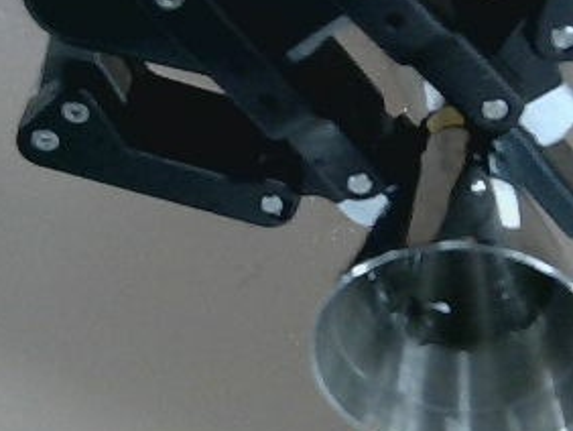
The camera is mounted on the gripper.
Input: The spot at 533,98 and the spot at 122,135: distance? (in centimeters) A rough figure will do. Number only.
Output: 8
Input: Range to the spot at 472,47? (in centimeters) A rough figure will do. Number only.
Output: 18
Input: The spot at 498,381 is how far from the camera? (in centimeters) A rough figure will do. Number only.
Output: 17
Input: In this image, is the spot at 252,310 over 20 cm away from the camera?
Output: yes
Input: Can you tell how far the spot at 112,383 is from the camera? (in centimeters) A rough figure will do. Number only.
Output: 53
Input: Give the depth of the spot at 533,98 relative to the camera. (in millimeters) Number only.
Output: 189
